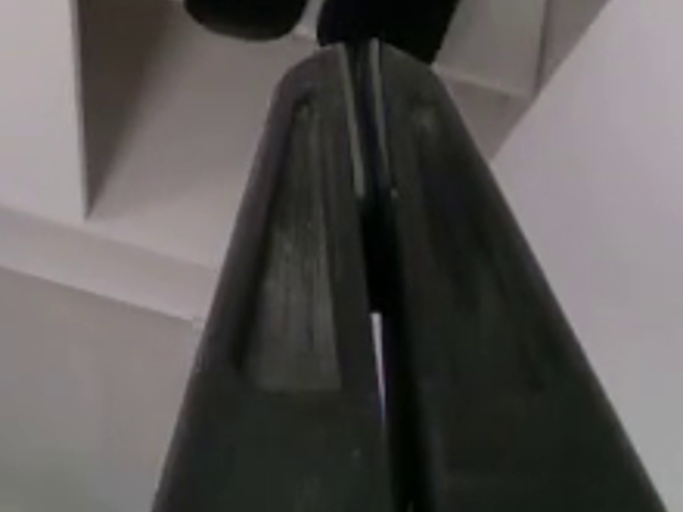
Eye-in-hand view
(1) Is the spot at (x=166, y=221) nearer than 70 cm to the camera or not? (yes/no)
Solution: no
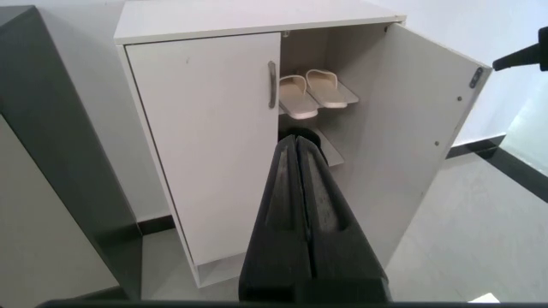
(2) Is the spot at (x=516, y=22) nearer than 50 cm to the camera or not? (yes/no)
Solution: no
